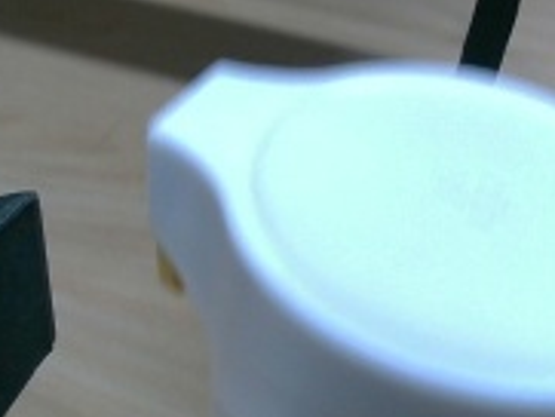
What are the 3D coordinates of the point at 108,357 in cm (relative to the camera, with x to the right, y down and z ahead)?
(-5.0, 4.4, 20.4)

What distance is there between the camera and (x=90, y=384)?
19.6 centimetres

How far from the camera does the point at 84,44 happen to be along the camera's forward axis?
349mm

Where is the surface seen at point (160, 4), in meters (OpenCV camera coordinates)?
(-0.070, -0.122, 0.395)

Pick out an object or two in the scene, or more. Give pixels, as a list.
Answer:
- white flip-top lid (455, 216)

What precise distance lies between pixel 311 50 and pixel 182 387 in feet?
0.737

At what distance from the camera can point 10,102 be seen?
30.1cm

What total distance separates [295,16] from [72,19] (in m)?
0.129

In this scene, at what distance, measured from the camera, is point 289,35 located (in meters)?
0.380

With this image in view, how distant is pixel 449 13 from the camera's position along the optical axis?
42.6 cm

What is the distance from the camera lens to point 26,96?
0.305 metres

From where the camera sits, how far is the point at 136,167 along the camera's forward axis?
0.276m

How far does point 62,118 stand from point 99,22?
0.096 meters

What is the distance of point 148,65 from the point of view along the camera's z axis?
1.111 feet
